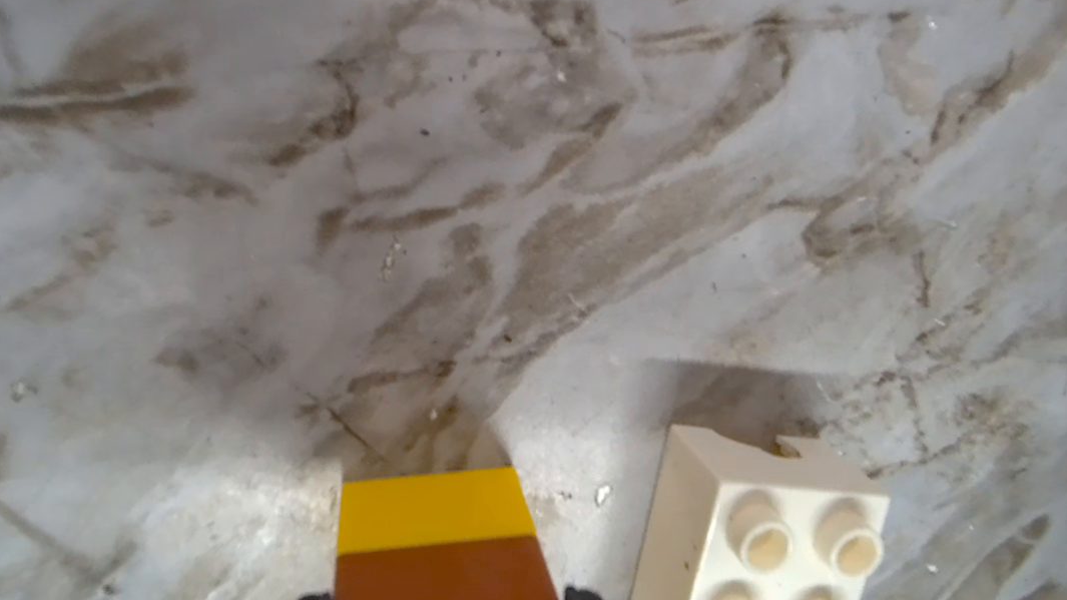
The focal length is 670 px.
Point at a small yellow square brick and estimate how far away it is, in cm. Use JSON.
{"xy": [430, 509], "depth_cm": 11.3}
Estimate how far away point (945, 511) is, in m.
0.140
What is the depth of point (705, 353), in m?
0.126
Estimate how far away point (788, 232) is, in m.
0.123
